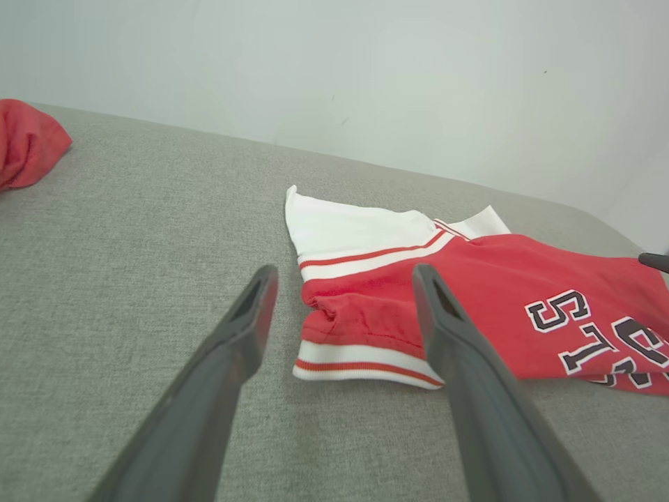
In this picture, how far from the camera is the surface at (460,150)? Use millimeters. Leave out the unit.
724
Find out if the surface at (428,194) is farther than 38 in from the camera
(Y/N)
N
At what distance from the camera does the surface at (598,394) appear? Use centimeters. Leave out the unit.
21.9
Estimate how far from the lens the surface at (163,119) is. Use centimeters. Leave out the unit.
57.9
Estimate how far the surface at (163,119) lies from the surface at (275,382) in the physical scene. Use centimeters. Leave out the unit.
57.0
